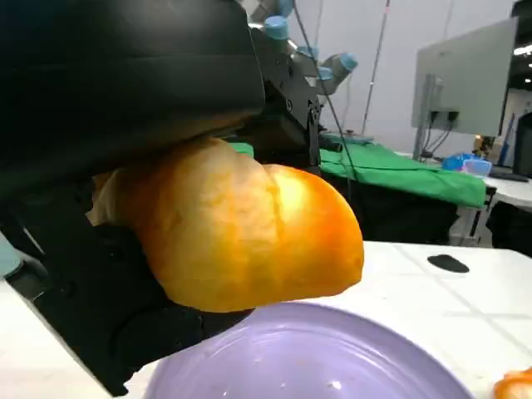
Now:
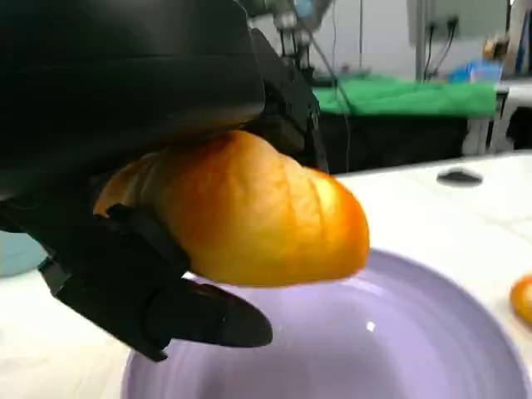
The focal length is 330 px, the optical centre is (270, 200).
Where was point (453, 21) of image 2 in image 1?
[454, 113]
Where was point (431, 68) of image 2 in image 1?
[428, 150]
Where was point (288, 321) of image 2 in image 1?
[284, 377]
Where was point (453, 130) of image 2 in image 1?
[442, 215]
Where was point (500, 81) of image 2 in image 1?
[488, 176]
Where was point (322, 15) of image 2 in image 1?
[339, 82]
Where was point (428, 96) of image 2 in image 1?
[425, 179]
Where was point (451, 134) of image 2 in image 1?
[441, 217]
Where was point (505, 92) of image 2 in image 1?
[495, 188]
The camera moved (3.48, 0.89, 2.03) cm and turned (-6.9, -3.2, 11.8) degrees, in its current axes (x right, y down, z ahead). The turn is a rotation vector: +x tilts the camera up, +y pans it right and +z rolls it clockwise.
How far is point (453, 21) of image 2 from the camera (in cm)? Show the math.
Match in image 1: (454, 113)
Lens distortion: small
Corrected for the turn = (454, 113) rotated by (6.9, 3.2, -11.8) degrees = (461, 24)
Disparity in x = 461 − 453 = 8 px, too small to triangulate
Depth ≈ 113.8 cm
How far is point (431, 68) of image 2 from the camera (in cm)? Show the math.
Match in image 1: (428, 150)
Lens distortion: small
Corrected for the turn = (428, 150) rotated by (6.9, 3.2, -11.8) degrees = (438, 71)
Disparity in x = 438 − 431 = 7 px, too small to triangulate
Depth ≈ 133.7 cm
